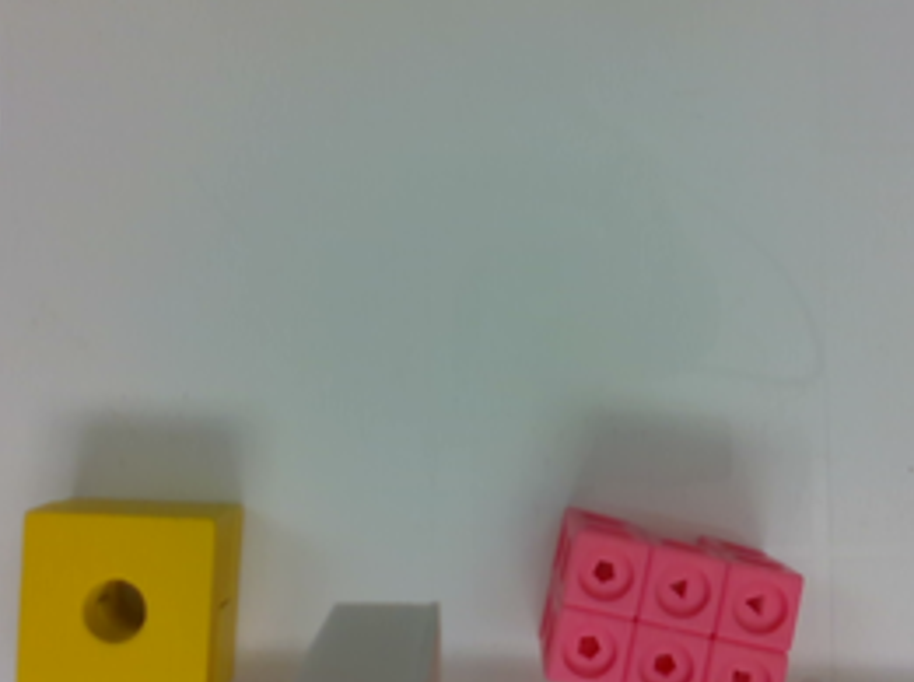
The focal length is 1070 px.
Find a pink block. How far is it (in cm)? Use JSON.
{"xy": [667, 666], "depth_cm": 27.4}
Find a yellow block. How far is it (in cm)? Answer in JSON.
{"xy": [131, 578], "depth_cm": 28.0}
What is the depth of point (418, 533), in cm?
30.8
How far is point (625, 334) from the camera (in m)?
0.308
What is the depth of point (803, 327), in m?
0.308
